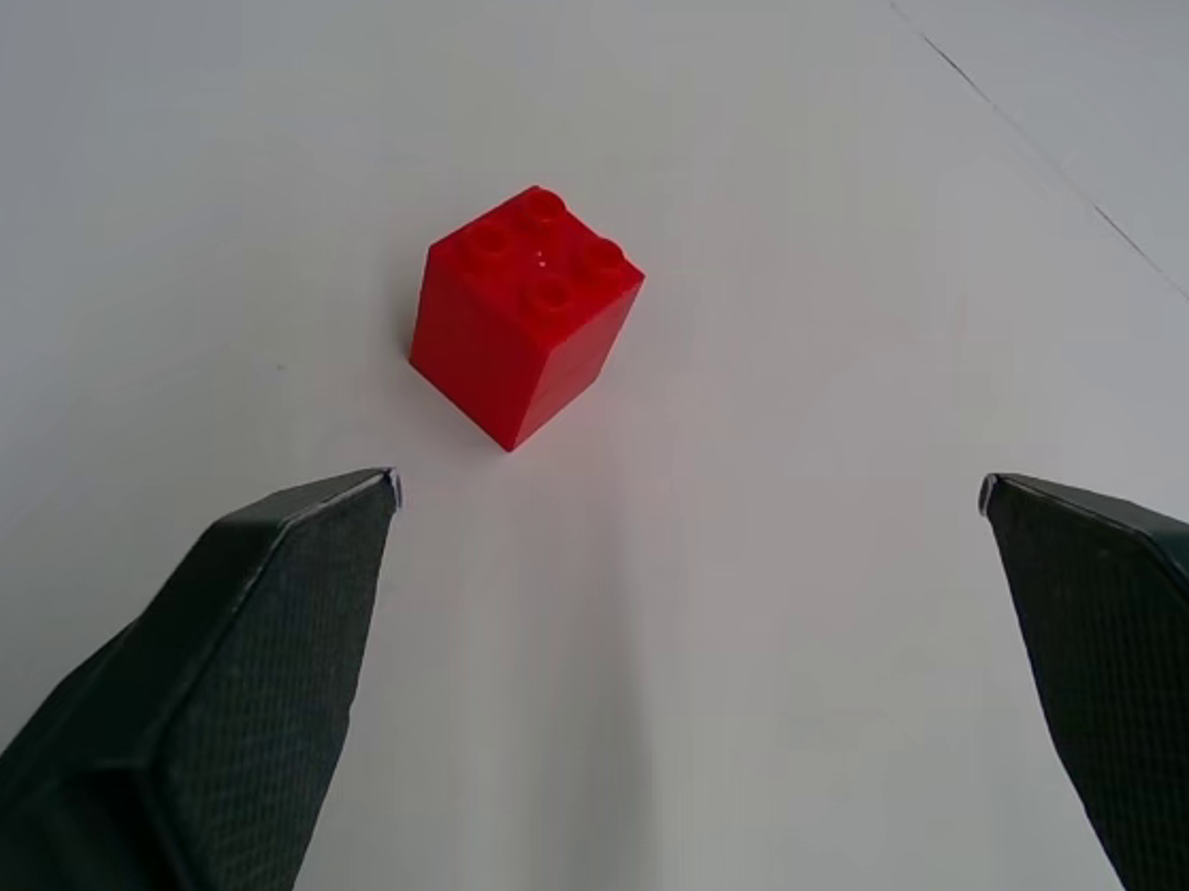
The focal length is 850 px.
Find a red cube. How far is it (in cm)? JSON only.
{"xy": [527, 295], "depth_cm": 15.0}
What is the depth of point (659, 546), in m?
0.174
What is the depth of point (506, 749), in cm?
14.1
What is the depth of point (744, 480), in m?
0.190
